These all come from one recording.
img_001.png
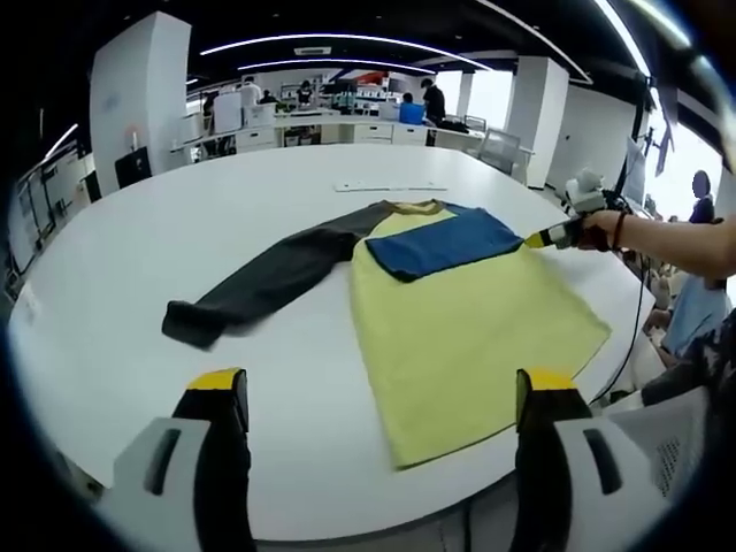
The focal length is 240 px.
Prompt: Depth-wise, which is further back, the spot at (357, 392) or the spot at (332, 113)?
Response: spot at (332, 113)

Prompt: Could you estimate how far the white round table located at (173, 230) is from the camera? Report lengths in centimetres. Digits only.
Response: 36.6

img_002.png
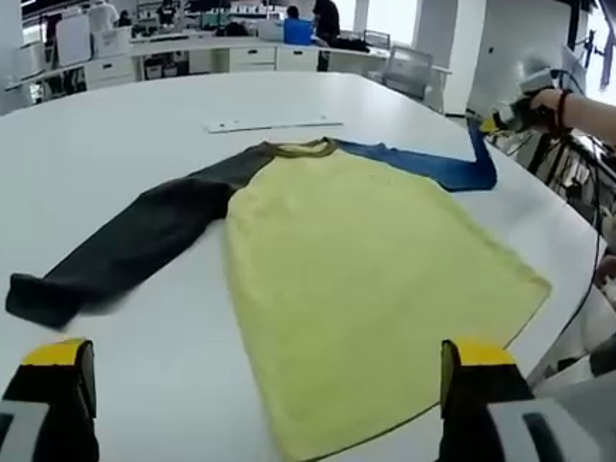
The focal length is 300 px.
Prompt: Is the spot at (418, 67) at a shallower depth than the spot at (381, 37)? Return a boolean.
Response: True

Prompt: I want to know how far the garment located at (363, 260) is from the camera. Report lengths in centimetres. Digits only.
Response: 31.4

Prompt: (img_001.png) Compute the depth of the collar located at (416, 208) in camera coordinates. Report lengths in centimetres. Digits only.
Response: 47.2

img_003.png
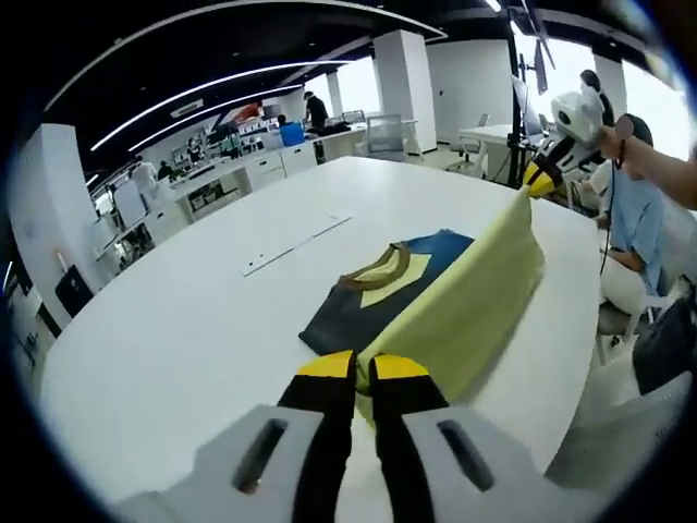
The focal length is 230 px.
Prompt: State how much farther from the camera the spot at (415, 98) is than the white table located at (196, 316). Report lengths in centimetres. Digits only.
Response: 320.5

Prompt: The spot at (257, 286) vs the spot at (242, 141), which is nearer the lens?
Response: spot at (257, 286)

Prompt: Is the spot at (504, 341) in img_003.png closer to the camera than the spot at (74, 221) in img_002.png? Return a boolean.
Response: True

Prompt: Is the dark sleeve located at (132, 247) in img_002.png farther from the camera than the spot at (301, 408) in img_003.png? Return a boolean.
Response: True

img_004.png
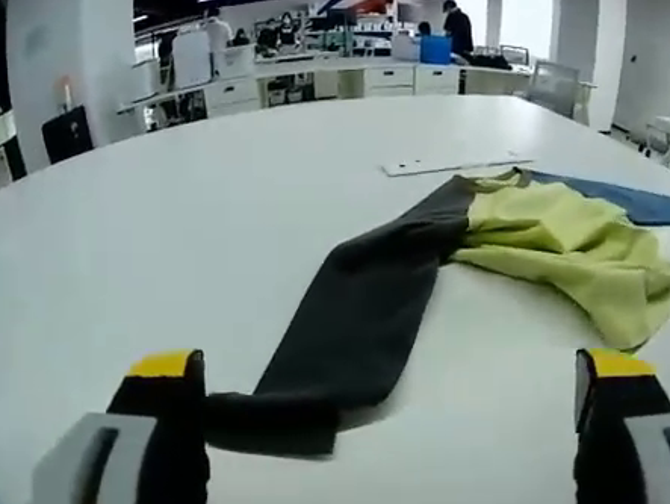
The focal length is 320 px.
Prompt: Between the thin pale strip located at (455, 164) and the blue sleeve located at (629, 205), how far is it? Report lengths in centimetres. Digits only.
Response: 31.9

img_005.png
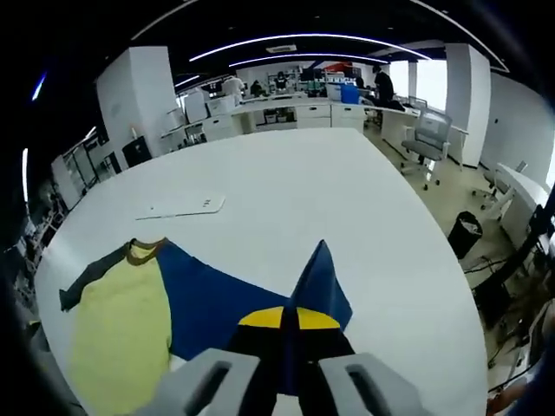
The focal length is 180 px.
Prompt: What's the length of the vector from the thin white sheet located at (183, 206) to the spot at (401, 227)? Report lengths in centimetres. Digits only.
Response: 48.1

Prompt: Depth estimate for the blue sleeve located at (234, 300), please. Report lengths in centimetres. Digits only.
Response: 21.7

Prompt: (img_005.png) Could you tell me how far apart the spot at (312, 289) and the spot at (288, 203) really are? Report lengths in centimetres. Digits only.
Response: 25.5

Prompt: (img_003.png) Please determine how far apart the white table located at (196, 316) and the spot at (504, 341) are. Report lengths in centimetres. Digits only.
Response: 51.1

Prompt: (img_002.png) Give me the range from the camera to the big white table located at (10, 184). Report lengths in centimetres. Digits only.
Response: 32.6

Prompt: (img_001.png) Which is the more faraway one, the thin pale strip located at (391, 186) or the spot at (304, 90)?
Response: spot at (304, 90)

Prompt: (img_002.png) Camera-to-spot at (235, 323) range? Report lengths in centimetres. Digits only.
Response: 24.0

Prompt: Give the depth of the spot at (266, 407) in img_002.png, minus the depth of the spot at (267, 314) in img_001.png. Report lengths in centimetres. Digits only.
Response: -5.8

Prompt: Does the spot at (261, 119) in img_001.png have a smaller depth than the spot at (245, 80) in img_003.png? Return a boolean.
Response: True

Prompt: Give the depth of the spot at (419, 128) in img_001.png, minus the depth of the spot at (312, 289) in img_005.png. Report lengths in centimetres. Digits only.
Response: 212.7

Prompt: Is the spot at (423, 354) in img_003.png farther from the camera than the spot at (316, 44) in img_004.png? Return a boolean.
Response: False

